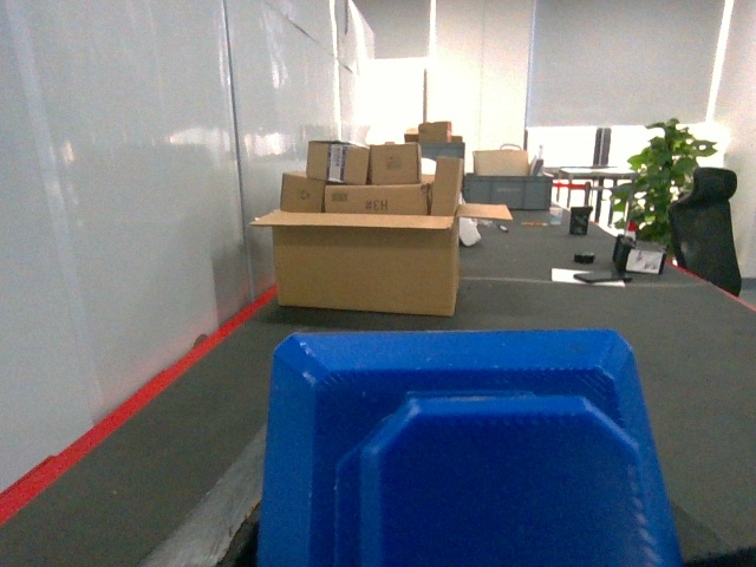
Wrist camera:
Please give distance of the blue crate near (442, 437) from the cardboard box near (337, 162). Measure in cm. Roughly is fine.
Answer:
About 116 cm
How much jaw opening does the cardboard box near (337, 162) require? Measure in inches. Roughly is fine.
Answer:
About 4 in
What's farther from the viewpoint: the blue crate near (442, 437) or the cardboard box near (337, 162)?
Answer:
The cardboard box
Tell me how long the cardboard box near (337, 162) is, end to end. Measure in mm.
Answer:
About 150 mm
